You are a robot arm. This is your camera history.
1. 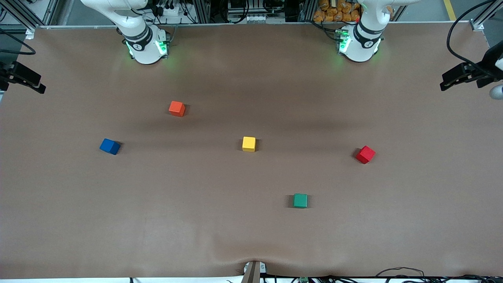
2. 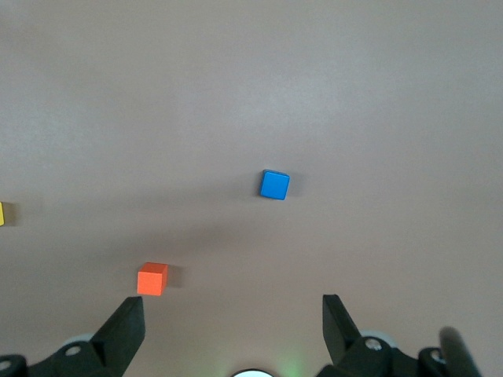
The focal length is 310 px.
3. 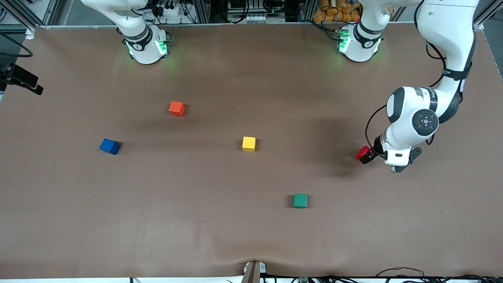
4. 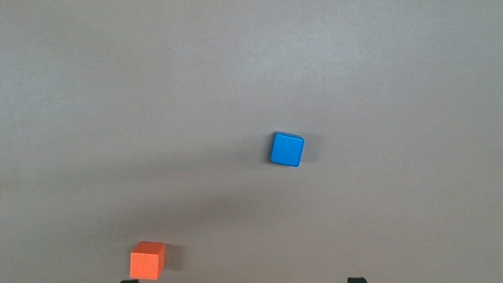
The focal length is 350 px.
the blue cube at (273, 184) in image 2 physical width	53 mm
